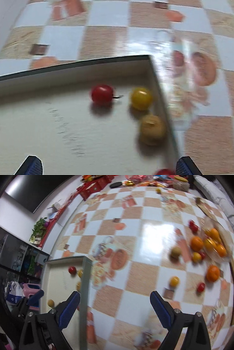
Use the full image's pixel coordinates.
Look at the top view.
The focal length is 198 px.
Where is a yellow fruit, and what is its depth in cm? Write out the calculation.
Position in the image: (141, 97)
Edge pixels: (141, 87), (141, 112)
Span in the image = 112 - 87 = 25 px
Actual span ≈ 2.5 cm
Distance from the camera = focal length * actual span / span in the image = 198 * 2.5 / 25 = 19.8 cm
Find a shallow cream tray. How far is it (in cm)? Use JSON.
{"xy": [4, 91], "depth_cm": 21.0}
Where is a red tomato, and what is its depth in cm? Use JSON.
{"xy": [102, 94], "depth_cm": 19.6}
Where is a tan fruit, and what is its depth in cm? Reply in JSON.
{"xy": [152, 130], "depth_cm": 16.9}
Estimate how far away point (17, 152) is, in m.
0.187
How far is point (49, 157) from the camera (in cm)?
18.4
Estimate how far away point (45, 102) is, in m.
0.211
